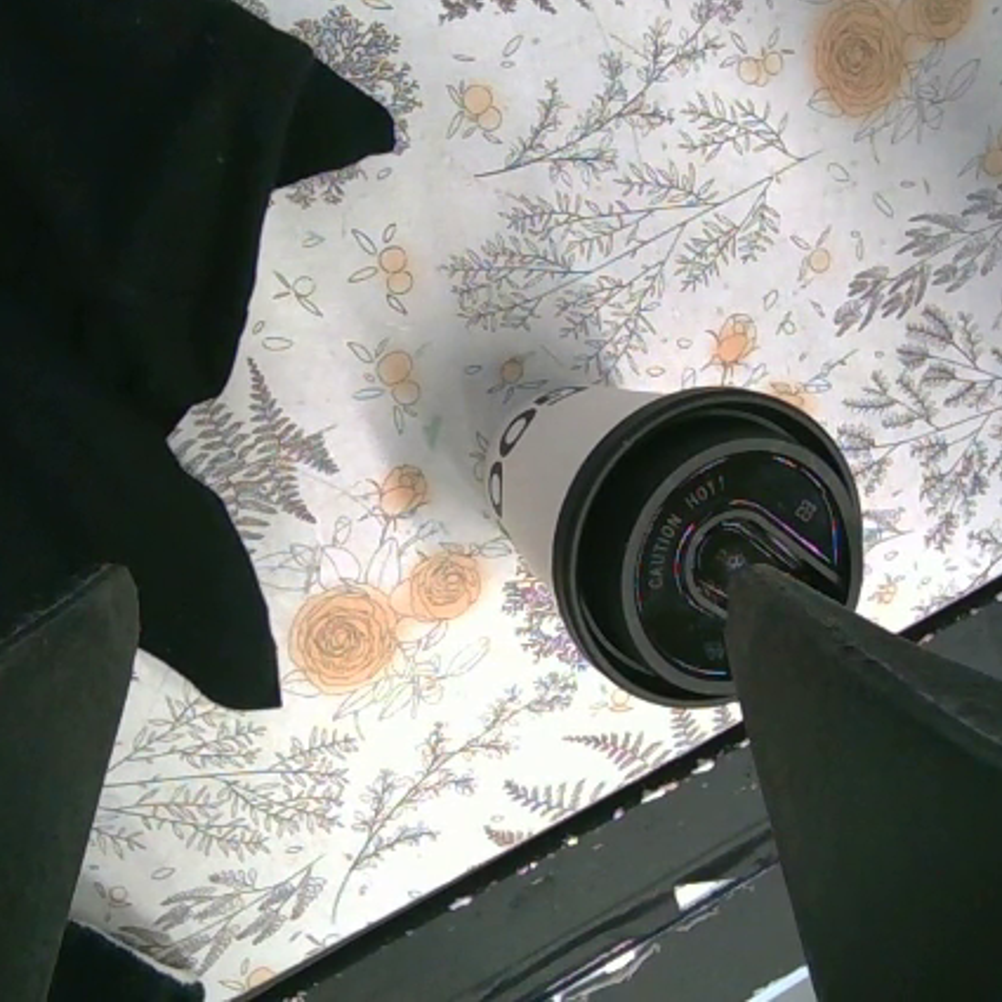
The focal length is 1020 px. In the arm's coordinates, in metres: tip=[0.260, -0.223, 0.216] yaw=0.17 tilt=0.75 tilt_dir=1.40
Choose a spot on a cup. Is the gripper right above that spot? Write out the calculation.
Cup: at (656, 493)
Spot straight below the gripper: (259, 402)
Offset right in the picture: about 0.081 m
Offset up in the picture: about -0.010 m
Picture right, in the arm's axes = (cos(yaw), sin(yaw)) = (cos(0.17), sin(0.17)) = (0.986, 0.169)
Picture up, in the arm's axes = (-sin(yaw), cos(yaw)) = (-0.169, 0.986)
Move = offset right * picture right + offset up * picture up = 0.081 * (0.986, 0.169) + (-0.010) * (-0.169, 0.986) = (0.082, 0.004) m
Target = tip + move = (0.260, -0.223) + (0.082, 0.004) = (0.342, -0.219) m
Distance to move = sqrt(0.082^2 + 0.004^2) = 0.082 m
Lined up (within 0.02 m)? 0.082 >= 0.02, so no
